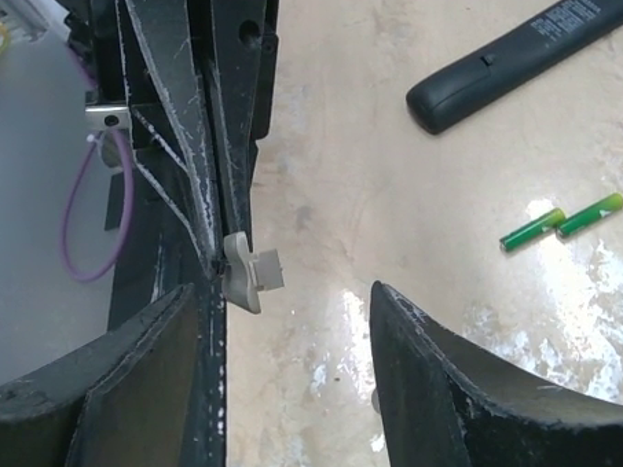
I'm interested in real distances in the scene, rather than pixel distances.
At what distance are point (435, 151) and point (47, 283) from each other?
373 millimetres

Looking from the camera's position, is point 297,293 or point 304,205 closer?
point 297,293

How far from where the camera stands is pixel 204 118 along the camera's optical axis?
176mm

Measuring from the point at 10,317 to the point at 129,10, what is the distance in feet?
1.411

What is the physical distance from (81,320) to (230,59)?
1.189ft

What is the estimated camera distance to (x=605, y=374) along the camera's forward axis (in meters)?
0.316

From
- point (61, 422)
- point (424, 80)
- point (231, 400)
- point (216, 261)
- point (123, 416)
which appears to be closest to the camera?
point (61, 422)

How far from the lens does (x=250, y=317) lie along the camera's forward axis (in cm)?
41.6

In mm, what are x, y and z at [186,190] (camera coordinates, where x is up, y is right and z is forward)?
(16, -46, 195)

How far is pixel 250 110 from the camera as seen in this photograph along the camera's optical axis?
18.1 cm

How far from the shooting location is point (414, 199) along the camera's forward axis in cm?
41.3

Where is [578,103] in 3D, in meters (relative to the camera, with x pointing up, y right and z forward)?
(0.095, 0.195, 0.401)

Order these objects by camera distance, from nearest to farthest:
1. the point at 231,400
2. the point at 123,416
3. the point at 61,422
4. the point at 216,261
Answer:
the point at 61,422 < the point at 123,416 < the point at 216,261 < the point at 231,400

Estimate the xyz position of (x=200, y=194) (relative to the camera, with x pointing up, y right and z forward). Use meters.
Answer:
(0.013, -0.036, 0.175)

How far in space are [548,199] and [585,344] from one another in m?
0.101

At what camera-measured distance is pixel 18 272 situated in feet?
1.722

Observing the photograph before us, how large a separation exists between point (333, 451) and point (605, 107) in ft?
1.000

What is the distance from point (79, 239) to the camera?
515 millimetres

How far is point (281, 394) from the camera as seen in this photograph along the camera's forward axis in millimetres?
379

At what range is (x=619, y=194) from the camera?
352 mm

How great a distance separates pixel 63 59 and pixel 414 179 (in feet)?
1.671

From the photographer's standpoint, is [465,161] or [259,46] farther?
[465,161]

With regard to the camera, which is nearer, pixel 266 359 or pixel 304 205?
pixel 266 359
